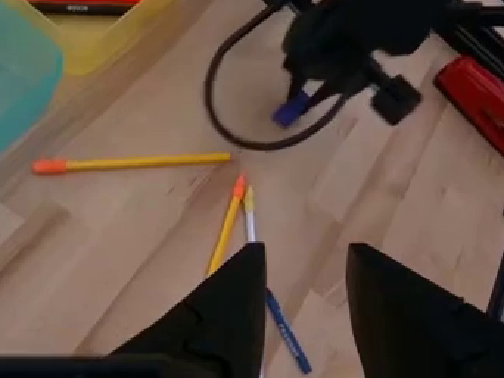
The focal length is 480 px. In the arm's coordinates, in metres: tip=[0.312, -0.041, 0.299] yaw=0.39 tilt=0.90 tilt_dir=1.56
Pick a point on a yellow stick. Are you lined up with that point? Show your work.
Yellow stick: at (240, 181)
Going straight down, the gripper lands at: (99, 372)
Error right in the image ~ 0.101 m
Error up in the image ~ 0.174 m
Image right, in the arm's axes = (cos(yaw), sin(yaw)) = (cos(0.39), sin(0.39)) = (0.925, 0.380)
Image up, in the arm's axes = (-sin(yaw), cos(yaw)) = (-0.380, 0.925)
Move = error right * image right + error up * image up = 0.101 * (0.925, 0.380) + 0.174 * (-0.380, 0.925) = (0.027, 0.199) m
New position = tip + move = (0.312, -0.041) + (0.027, 0.199) = (0.339, 0.158) m
Distance to move = sqrt(0.027**2 + 0.199**2) = 0.201 m
Lined up (within 0.02 m)? 0.201 >= 0.02, so no
